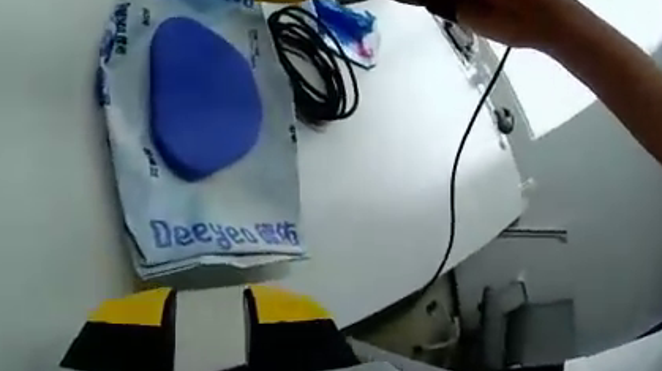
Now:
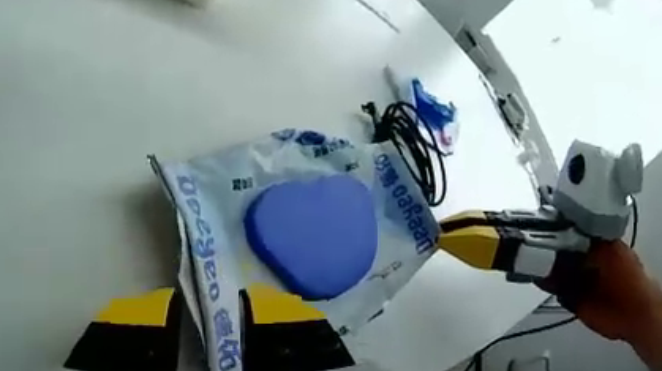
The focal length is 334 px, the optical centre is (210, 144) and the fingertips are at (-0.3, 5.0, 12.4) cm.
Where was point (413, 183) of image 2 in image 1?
[310, 96]
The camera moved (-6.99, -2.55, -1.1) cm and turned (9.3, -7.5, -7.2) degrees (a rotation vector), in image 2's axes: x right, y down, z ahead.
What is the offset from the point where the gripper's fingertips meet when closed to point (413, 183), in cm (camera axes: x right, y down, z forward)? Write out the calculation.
Match in image 1: (310, 96)
Lens distortion: too large to triangulate
Depth by eye ~ 21.3 cm
Right of the camera ~ 14.9 cm
Down from the camera ~ 2.9 cm
Offset = (right, down, depth) - fingertips = (14.9, 2.9, 21.3) - (-0.3, 5.0, 12.4) = (15.2, -2.1, 8.9) cm
If I closed now, would that point be between the fingertips? no
